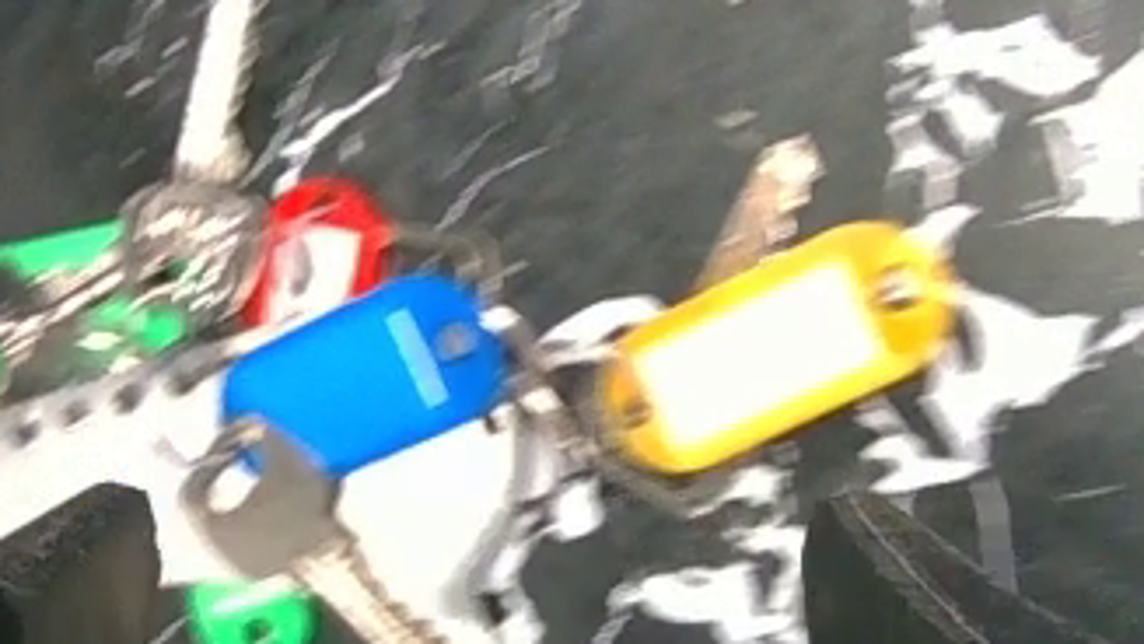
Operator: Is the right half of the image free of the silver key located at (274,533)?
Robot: yes
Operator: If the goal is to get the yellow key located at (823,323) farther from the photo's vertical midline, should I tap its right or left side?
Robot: left
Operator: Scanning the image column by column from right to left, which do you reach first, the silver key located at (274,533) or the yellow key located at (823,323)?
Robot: the yellow key
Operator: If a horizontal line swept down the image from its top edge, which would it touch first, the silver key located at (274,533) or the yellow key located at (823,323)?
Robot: the yellow key
